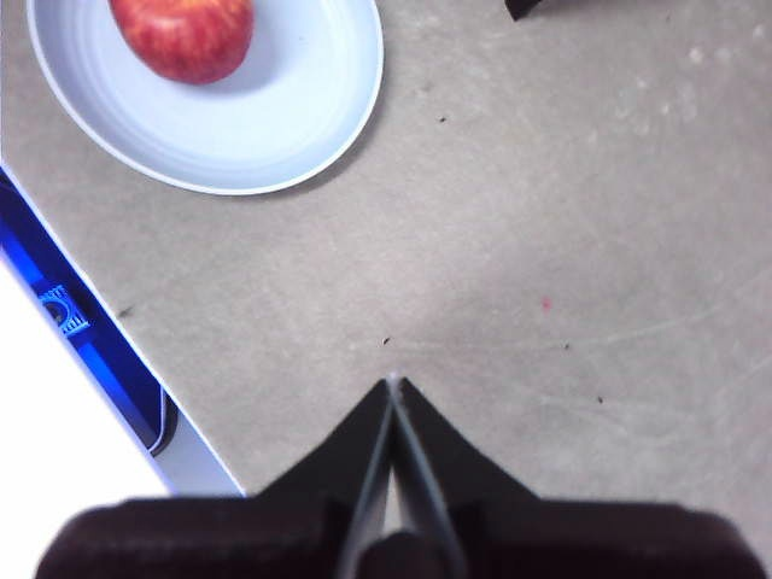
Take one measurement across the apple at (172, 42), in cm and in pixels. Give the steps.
Physical size ≈ 6.3 cm
Edge pixels: (126, 42), (250, 42)
Apparent size = 250 − 126 = 124 px
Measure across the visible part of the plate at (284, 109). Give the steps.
Physical size ≈ 18.4 cm
Edge pixels: (57, 97), (378, 97)
Apparent size = 378 − 57 = 321 px
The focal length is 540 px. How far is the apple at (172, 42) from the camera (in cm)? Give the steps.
Depth = focal length × physical size / apparent size = 540 × 6.3 / 124 = 27.4 cm
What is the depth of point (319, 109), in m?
0.36
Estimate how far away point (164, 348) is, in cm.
32.7
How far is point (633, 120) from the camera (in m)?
0.46
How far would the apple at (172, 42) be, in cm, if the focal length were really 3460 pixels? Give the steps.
Depth = focal length × physical size / apparent size = 3460 × 6.3 / 124 = 175.8 cm
